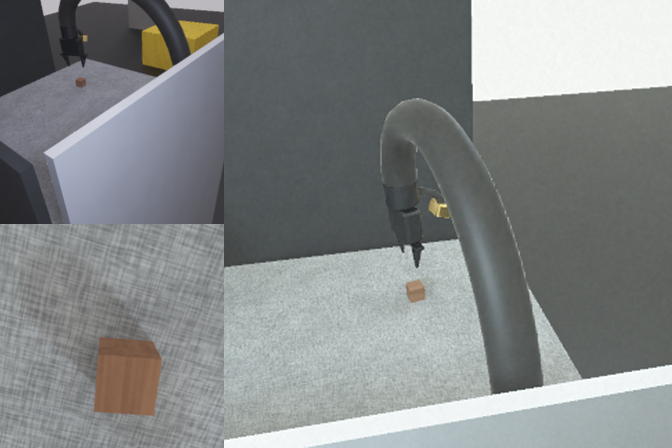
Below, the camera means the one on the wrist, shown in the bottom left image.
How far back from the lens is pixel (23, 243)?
15.3 centimeters from the camera.

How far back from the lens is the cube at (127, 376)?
14.1 centimeters from the camera.

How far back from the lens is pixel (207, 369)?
17.2 centimeters from the camera.

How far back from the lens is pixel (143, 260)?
15.6 centimeters from the camera.

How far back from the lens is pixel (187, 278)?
15.8 centimeters from the camera.

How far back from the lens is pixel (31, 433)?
18.1 centimeters from the camera.

